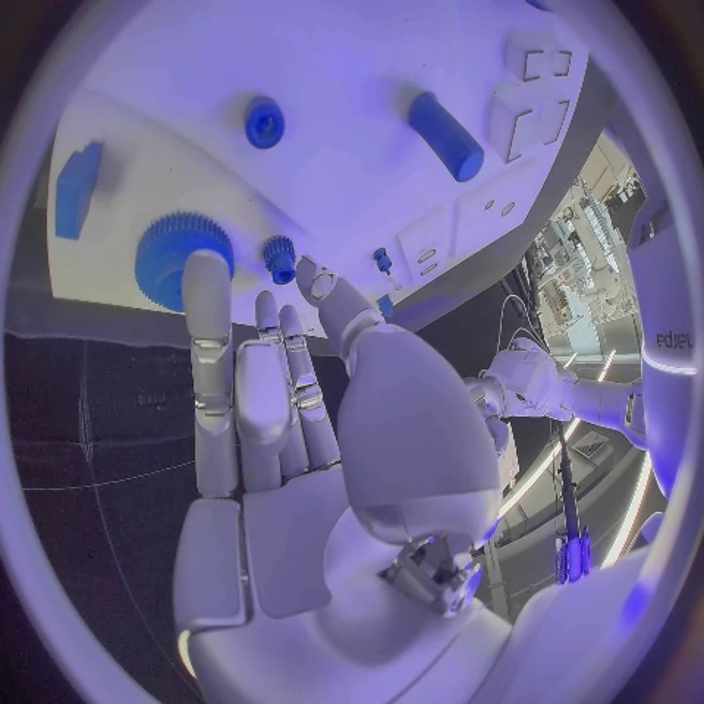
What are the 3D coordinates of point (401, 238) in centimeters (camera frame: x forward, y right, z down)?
(17.2, 5.2, -8.6)

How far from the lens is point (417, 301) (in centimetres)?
38.4

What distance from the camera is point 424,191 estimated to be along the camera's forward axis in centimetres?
13.2

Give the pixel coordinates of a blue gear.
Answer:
[172,257]

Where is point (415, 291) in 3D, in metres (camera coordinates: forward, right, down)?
(0.325, 0.122, -0.084)

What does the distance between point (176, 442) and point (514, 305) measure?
126.8cm

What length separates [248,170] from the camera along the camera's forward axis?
65 millimetres

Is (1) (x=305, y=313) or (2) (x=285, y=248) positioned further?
(1) (x=305, y=313)

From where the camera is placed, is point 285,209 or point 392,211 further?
point 392,211

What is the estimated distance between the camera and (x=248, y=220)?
97 millimetres

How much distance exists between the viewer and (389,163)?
0.288 ft

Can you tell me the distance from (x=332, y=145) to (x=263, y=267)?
9.0cm

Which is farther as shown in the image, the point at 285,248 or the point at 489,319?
the point at 489,319

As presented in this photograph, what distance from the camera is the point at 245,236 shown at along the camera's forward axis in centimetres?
10.6

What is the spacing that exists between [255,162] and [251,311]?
133 millimetres

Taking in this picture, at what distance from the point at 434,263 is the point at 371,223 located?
13.3 centimetres

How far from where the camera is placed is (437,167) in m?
0.113

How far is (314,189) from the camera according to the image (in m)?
0.089
